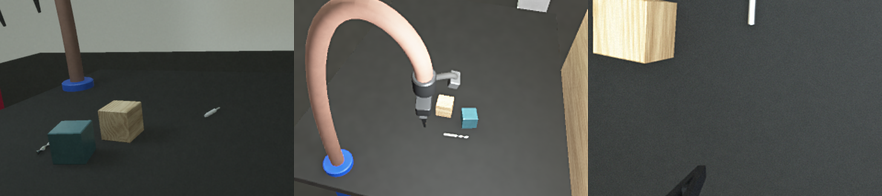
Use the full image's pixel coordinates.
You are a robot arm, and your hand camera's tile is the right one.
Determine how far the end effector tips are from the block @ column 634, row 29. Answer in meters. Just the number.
0.246

